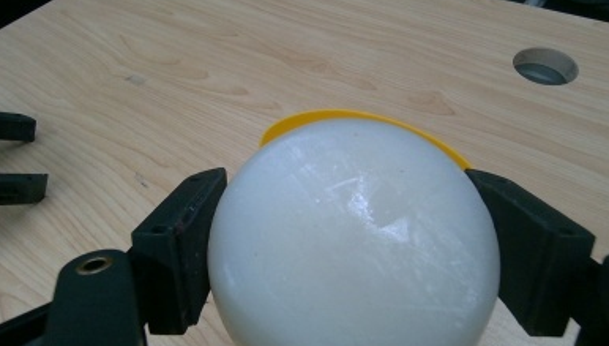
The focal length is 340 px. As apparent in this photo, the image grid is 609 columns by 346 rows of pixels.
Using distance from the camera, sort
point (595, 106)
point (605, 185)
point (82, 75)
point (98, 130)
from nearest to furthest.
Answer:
point (605, 185) < point (595, 106) < point (98, 130) < point (82, 75)

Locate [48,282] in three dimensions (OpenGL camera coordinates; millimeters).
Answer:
(-166, -71, -224)

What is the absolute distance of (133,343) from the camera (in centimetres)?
4.8

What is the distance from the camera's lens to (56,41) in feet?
1.288

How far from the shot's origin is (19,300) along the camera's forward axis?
0.721 ft

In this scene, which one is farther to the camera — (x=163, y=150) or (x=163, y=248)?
(x=163, y=150)

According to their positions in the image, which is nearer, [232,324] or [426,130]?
[232,324]

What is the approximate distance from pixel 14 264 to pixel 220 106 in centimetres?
18.3

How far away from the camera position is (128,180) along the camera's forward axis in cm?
26.5

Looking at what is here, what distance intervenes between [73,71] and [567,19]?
48.9cm

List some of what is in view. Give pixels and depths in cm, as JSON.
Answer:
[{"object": "white ball", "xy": [352, 250], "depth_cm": 6.6}]

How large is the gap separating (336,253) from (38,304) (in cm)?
23.8

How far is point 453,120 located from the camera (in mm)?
263

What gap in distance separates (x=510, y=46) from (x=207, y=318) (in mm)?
332

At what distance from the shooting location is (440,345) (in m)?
0.061

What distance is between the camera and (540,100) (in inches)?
10.45

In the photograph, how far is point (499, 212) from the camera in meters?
0.081

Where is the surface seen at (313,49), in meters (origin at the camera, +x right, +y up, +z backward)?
(0.009, 0.119, -0.333)
